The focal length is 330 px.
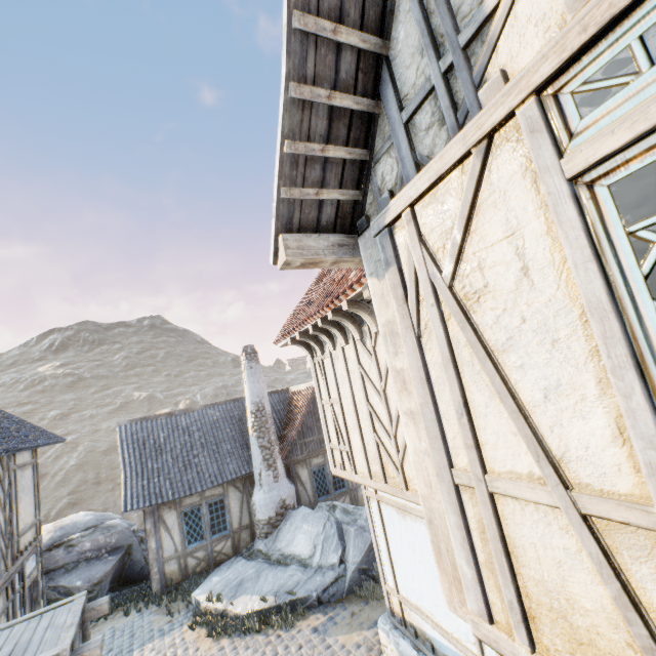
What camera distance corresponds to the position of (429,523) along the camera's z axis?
8.24ft

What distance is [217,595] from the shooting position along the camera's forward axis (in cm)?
971

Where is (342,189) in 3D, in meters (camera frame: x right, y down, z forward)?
(0.14, -1.28, 3.03)

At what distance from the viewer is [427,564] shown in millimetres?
5363

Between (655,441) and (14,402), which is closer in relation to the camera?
(655,441)

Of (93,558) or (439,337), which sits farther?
(93,558)

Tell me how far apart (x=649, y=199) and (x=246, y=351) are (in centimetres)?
1357

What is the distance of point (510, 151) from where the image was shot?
5.38 feet

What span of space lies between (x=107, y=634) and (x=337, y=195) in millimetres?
14015

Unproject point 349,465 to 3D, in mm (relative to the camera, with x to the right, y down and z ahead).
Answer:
(393, 2576, 6129)

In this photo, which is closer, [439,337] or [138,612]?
[439,337]

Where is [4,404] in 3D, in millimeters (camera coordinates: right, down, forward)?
(-58386, 13787, 59219)

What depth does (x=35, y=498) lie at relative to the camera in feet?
33.5

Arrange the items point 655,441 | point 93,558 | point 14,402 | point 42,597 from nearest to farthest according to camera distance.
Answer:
point 655,441
point 42,597
point 93,558
point 14,402

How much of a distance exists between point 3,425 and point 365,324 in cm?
1047

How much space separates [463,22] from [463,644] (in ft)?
23.7

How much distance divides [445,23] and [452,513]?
10.5 ft

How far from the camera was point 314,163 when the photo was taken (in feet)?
9.20

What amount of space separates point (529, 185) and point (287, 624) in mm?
11126

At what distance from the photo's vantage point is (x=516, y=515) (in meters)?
1.84

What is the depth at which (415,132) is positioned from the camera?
248 centimetres

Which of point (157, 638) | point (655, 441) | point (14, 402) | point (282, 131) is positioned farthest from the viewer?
point (14, 402)

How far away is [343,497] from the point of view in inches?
575
